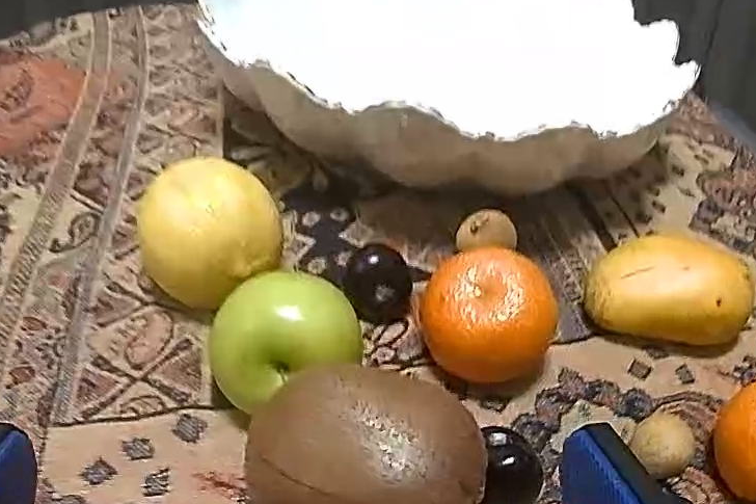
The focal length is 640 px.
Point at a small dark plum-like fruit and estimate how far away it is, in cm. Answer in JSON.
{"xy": [510, 456], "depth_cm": 16.5}
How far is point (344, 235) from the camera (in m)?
0.282
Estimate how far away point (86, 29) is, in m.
0.468
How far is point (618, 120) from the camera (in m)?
0.328
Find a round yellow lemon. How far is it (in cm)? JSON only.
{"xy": [210, 227], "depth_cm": 21.4}
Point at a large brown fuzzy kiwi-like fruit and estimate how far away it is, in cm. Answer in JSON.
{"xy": [366, 466], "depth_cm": 13.8}
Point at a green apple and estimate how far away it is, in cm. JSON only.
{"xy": [279, 325], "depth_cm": 18.5}
